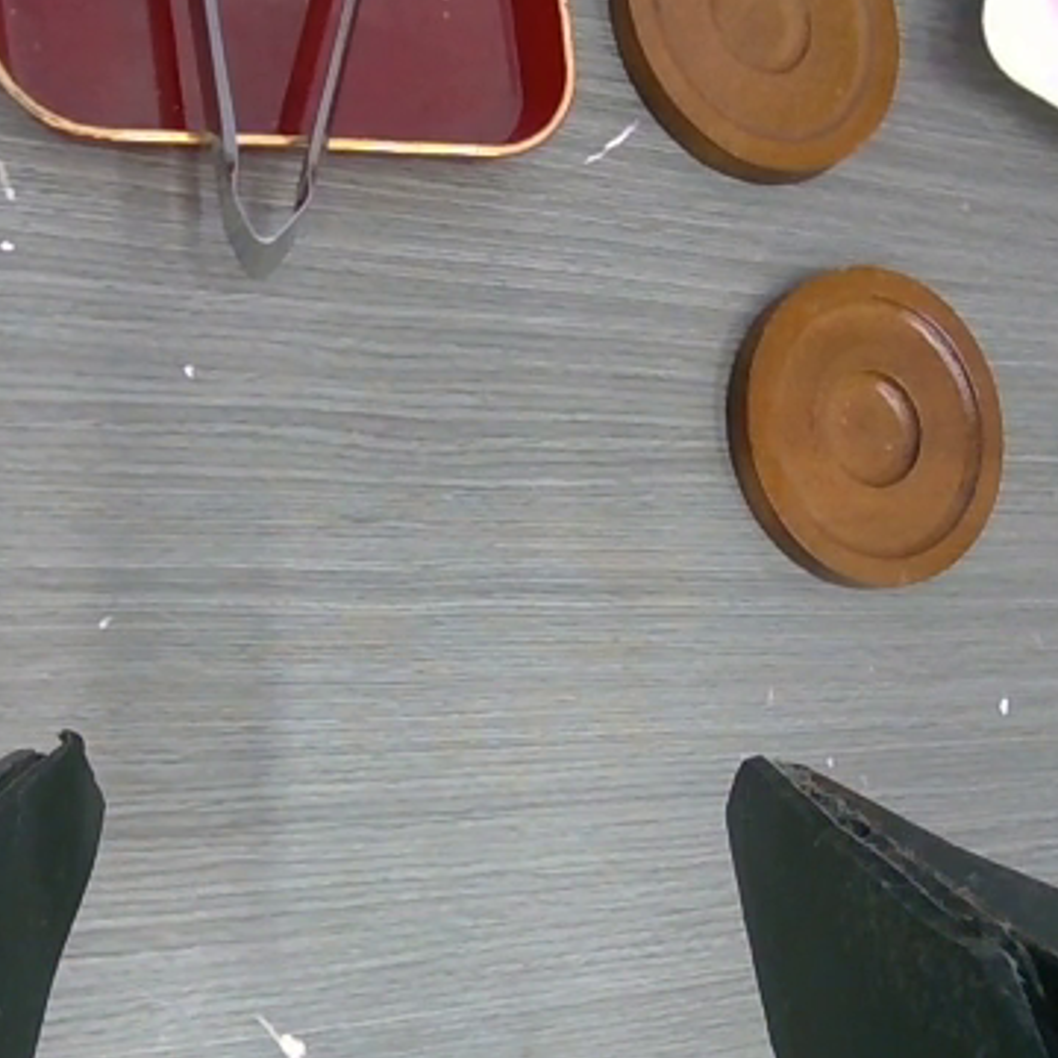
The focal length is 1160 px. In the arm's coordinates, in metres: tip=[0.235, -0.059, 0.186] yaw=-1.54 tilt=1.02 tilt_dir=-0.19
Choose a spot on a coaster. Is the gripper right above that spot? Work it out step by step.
Coaster: at (862, 401)
Where the gripper would land: (195, 771)
Gap right in the picture ≈ 0.220 m
Gap up in the picture ≈ 0.124 m
Picture right, in the arm's axes = (cos(yaw), sin(yaw)) = (cos(-1.54), sin(-1.54)) = (0.031, -1.000)
Picture up, in the arm's axes = (-sin(yaw), cos(yaw)) = (1.000, 0.031)
Move = gap right * picture right + gap up * picture up = 0.220 * (0.031, -1.000) + 0.124 * (1.000, 0.031) = (0.131, -0.216) m
Goal = tip + move = (0.235, -0.059) + (0.131, -0.216) = (0.366, -0.275) m
Distance to move = sqrt(0.131^2 + (-0.216)^2) = 0.253 m
Lined up (within 0.02 m)? 0.253 >= 0.02, so no
